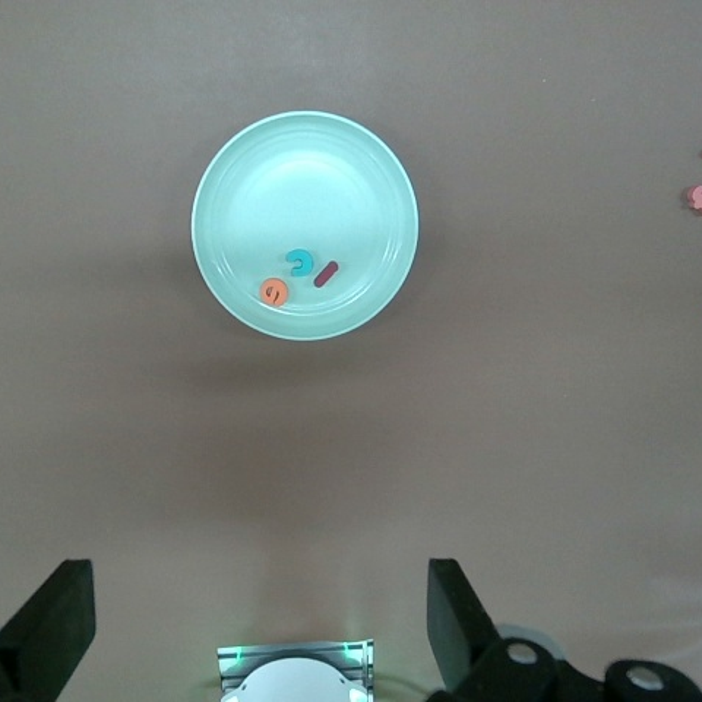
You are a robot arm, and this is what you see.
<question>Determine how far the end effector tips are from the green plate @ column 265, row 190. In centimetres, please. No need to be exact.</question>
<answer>40</answer>
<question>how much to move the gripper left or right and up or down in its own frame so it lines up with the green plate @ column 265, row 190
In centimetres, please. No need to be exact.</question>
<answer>left by 2 and up by 18</answer>
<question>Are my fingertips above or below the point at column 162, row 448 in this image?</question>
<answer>below</answer>
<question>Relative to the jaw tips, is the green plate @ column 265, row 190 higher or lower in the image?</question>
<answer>higher</answer>
